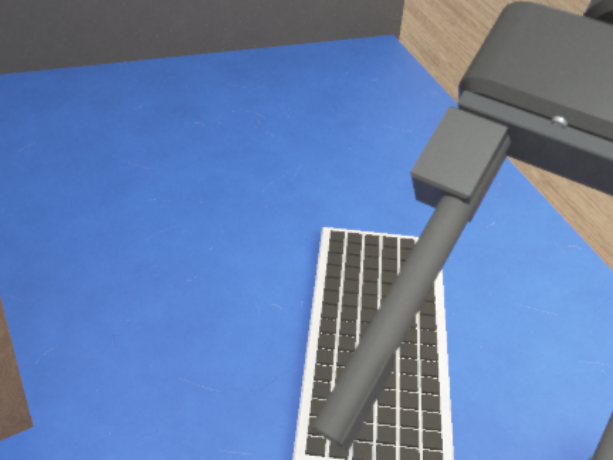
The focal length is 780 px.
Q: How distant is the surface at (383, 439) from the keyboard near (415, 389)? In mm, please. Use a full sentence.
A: From the keyboard near (415, 389) to the surface at (383, 439) it is 61 mm.
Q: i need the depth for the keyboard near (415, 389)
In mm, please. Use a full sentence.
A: The distance between the lens and the keyboard near (415, 389) is 688 mm.
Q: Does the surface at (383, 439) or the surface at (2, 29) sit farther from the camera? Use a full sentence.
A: Comparing how far the surface at (383, 439) and the surface at (2, 29) are from the camera, the farther is the surface at (2, 29).
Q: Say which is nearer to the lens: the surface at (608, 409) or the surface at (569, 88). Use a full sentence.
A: Between the surface at (608, 409) and the surface at (569, 88), the one that comes first in depth is the surface at (569, 88).
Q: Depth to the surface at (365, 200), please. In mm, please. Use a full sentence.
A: In camera coordinates, the surface at (365, 200) has a depth of 921 mm.
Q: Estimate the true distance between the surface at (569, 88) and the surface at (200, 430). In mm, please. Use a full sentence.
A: From the surface at (569, 88) to the surface at (200, 430) it is 501 mm.
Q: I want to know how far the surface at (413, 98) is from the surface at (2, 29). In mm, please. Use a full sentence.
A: The Euclidean distance from the surface at (413, 98) to the surface at (2, 29) measures 584 mm.
